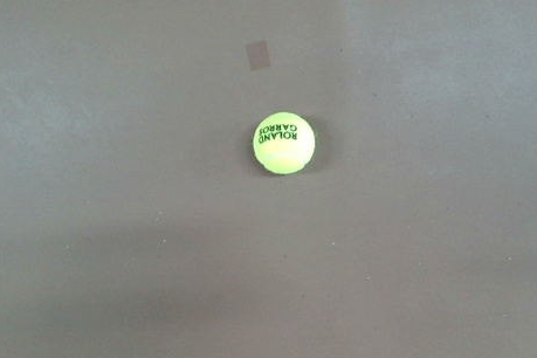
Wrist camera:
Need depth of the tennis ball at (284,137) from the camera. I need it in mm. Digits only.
479
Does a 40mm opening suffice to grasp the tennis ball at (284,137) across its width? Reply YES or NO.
NO
